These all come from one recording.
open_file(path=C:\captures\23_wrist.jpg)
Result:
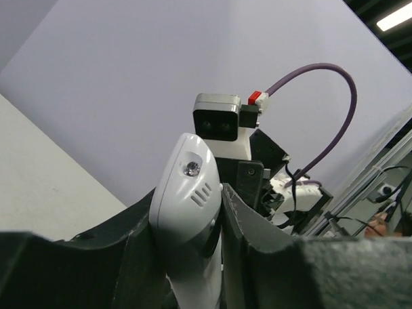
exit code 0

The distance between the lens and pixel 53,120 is 82 centimetres.
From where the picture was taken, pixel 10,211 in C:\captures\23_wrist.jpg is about 47 centimetres away.
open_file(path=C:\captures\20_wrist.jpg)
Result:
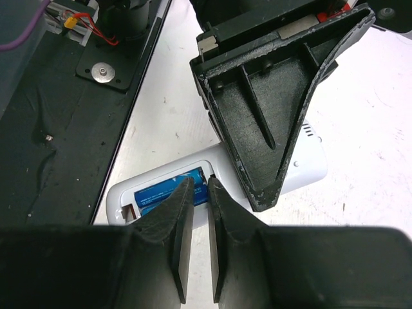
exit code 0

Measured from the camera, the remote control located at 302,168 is 15 centimetres away.
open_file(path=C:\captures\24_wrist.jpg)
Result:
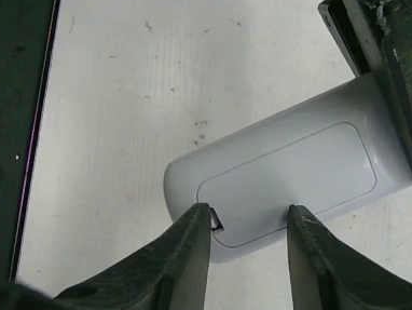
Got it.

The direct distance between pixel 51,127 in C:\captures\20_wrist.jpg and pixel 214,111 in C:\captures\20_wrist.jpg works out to 26 centimetres.
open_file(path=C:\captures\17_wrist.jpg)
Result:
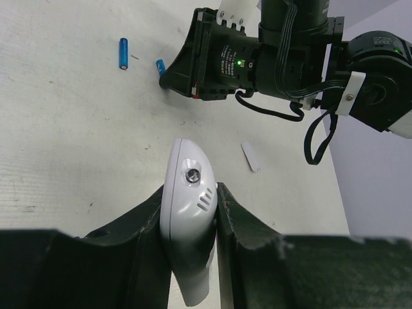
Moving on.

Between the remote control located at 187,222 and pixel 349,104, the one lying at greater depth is pixel 349,104.
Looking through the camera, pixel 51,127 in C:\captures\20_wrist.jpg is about 31 centimetres away.
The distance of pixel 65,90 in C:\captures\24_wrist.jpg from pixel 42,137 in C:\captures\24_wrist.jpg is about 4 centimetres.
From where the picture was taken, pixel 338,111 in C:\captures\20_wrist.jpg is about 43 centimetres away.
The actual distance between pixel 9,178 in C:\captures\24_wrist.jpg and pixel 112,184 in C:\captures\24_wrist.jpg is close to 7 centimetres.
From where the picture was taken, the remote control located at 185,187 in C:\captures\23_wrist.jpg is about 10 centimetres away.
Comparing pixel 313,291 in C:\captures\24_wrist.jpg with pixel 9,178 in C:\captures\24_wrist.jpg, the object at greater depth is pixel 9,178 in C:\captures\24_wrist.jpg.
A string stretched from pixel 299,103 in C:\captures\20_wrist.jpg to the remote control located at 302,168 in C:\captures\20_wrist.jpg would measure 4 centimetres.
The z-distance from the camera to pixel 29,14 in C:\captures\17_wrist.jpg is 26 centimetres.
